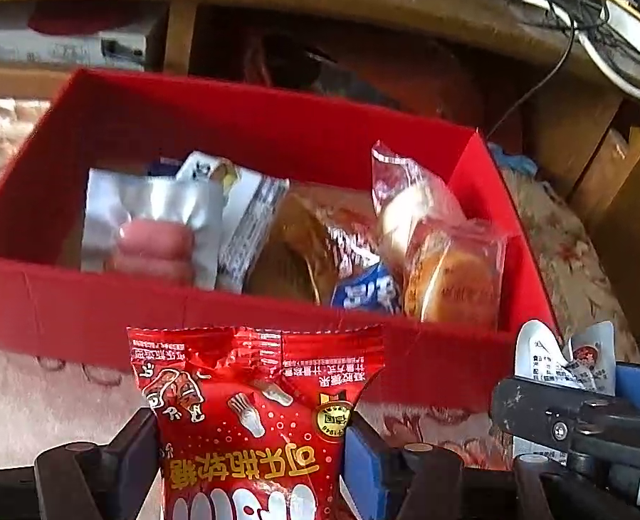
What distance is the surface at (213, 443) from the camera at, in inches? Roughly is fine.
5 inches

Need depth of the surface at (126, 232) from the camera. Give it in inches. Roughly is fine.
10 inches

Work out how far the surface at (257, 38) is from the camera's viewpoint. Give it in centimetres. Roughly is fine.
43 centimetres

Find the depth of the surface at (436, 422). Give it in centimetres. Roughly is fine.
27 centimetres

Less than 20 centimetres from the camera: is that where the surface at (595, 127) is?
nope

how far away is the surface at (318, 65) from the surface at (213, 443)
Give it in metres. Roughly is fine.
0.42 metres

